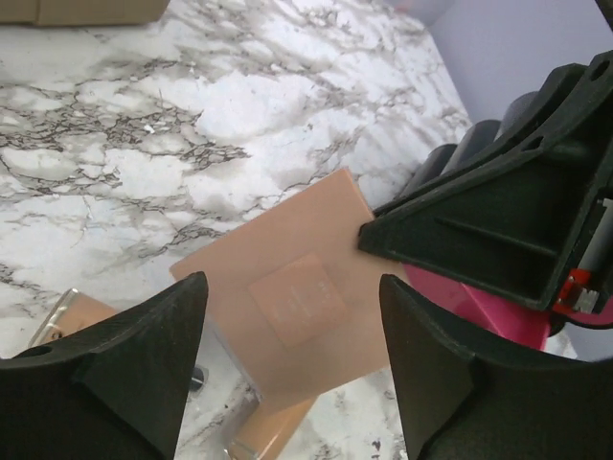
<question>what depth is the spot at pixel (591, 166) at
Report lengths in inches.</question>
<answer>Approx. 6 in</answer>
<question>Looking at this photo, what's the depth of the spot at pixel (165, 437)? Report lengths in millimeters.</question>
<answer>Approx. 107 mm</answer>
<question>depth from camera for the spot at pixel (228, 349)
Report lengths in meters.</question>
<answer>Approx. 0.20 m</answer>
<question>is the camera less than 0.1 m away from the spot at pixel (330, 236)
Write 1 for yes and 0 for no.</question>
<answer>0</answer>
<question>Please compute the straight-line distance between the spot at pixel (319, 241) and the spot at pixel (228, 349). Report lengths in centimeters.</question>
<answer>Approx. 8 cm</answer>
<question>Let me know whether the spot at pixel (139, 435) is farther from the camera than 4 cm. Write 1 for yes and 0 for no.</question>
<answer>1</answer>
